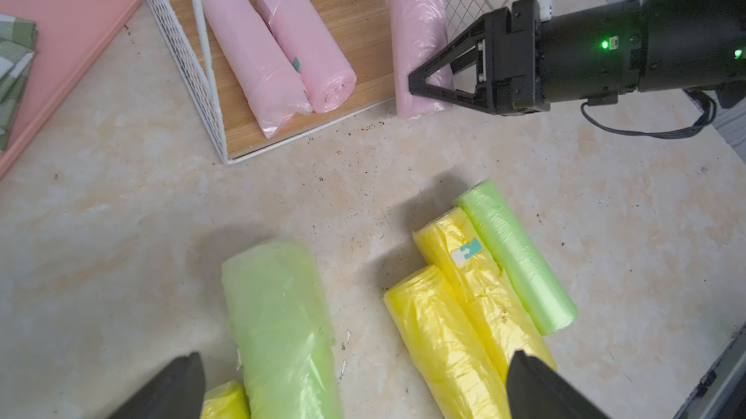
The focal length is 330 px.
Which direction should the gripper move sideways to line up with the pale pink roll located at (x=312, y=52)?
left
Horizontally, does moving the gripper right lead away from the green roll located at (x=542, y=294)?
No
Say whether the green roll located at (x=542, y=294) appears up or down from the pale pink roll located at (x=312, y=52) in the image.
down
